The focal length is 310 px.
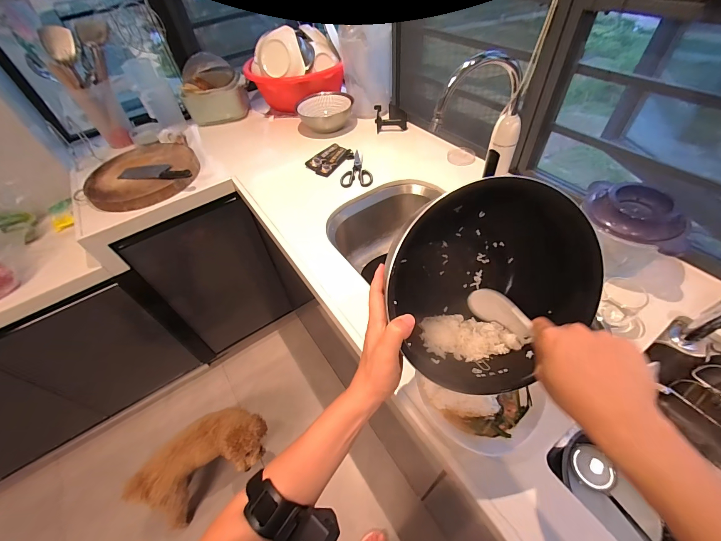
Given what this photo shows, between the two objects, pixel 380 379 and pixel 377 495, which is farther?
pixel 377 495

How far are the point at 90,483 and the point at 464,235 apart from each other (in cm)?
178.2

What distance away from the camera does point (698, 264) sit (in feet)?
2.170

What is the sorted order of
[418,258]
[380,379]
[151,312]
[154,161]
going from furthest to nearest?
[151,312]
[154,161]
[418,258]
[380,379]

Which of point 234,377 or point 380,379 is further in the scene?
point 234,377

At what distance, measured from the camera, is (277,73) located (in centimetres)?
115.2

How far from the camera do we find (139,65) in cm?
142.4

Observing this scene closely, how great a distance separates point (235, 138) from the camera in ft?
4.483

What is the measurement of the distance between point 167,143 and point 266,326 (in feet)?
3.074

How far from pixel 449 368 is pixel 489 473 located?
0.215 metres

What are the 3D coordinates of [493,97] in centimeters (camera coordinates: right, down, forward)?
(36.5, -47.5, 86.0)

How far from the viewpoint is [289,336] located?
167.0cm

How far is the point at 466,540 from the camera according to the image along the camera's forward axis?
1032 mm

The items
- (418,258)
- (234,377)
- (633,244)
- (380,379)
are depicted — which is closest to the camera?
(380,379)

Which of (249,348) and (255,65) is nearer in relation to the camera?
(255,65)

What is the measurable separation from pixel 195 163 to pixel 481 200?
1.000 meters

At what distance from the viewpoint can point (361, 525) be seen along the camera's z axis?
1.182 meters

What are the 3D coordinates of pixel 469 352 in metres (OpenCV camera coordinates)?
(0.141, 0.106, 0.406)

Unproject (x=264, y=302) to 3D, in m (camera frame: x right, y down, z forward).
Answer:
(-0.501, 0.169, 1.642)

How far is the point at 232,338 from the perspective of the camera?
1648 millimetres

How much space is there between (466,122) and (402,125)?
0.793 ft

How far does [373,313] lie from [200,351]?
144.4 cm

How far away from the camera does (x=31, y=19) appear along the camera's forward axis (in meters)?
1.068
